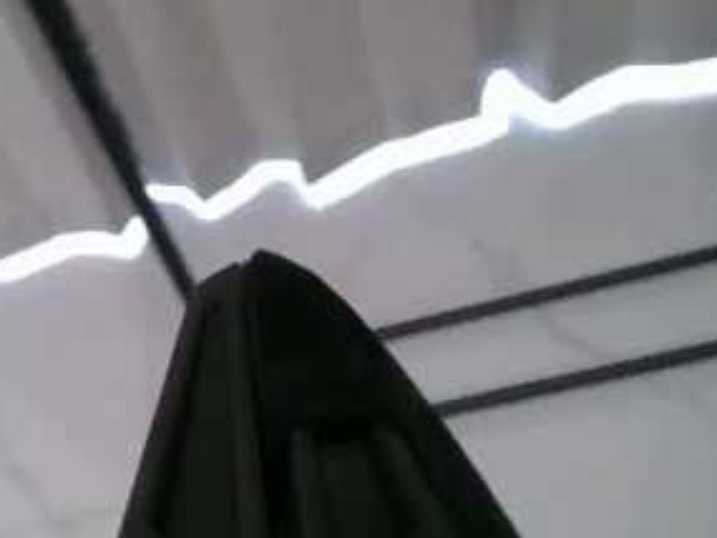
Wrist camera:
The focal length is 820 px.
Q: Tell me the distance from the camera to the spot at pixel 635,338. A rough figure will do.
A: Approx. 1.1m
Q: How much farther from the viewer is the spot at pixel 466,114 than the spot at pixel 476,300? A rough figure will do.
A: Approx. 0.2m
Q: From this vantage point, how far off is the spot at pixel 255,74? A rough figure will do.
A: Approx. 1.3m
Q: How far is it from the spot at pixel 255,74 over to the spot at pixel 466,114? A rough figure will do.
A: Approx. 0.4m
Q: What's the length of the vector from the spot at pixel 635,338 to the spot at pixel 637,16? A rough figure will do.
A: Approx. 0.5m
